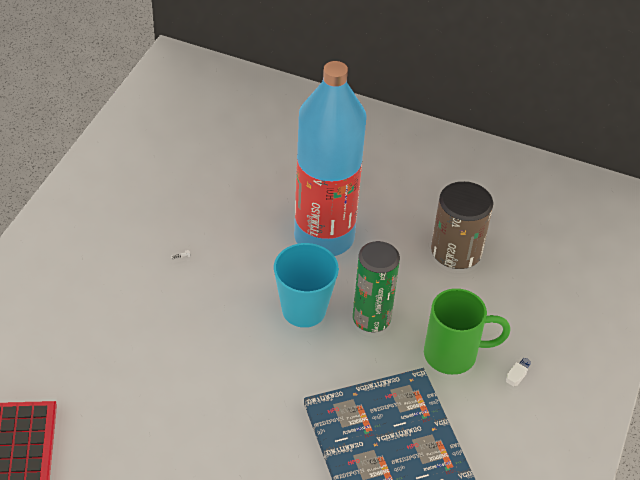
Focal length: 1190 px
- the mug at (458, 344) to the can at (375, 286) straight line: 0.13m
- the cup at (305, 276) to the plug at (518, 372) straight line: 0.31m
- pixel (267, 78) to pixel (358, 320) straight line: 0.52m
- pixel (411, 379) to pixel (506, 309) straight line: 0.19m
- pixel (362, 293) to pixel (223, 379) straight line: 0.21m
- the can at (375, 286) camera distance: 1.52m
